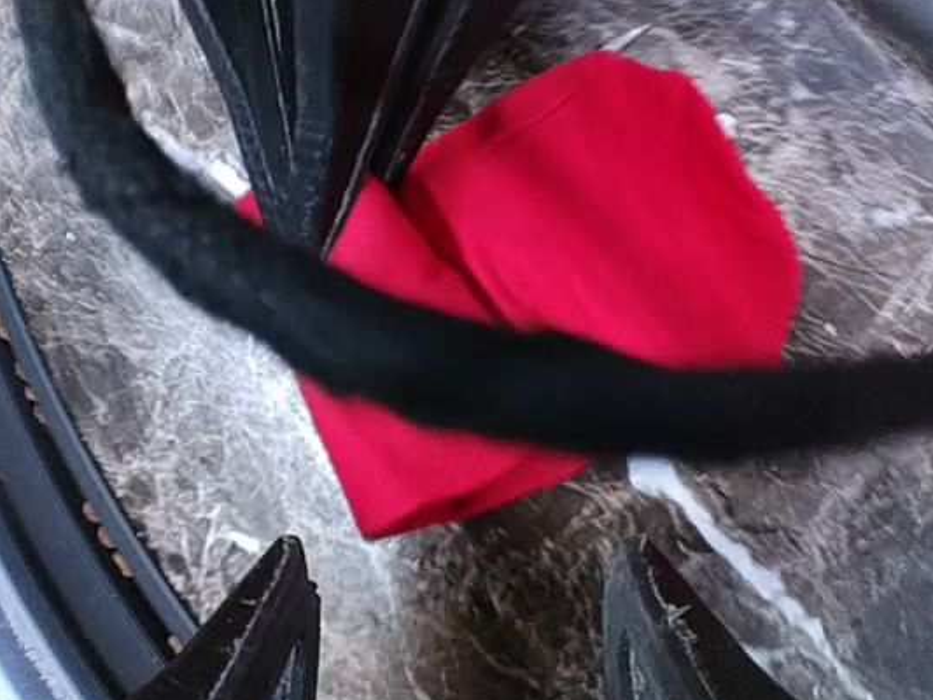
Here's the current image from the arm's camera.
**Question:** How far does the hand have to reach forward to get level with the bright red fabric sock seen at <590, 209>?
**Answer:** 6.5 centimeters

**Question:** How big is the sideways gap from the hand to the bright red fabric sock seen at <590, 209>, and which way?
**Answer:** 2.6 centimeters right

